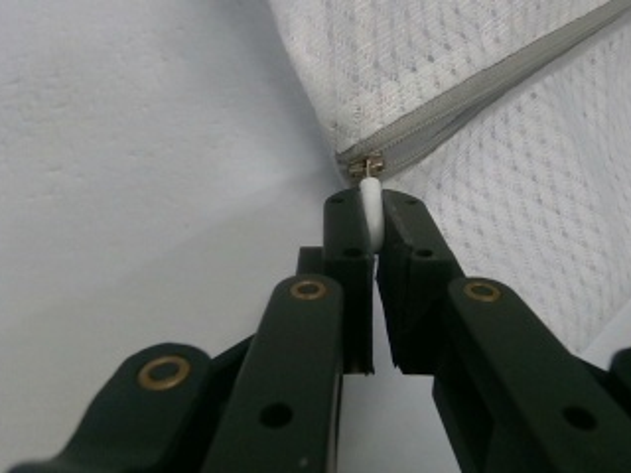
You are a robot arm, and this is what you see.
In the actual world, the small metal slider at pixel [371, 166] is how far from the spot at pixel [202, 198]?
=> 4.6 cm
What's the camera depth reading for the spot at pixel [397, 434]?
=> 11.1 cm
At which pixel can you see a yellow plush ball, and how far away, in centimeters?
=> yellow plush ball not visible
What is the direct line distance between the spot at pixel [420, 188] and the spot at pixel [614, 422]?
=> 8.8 cm
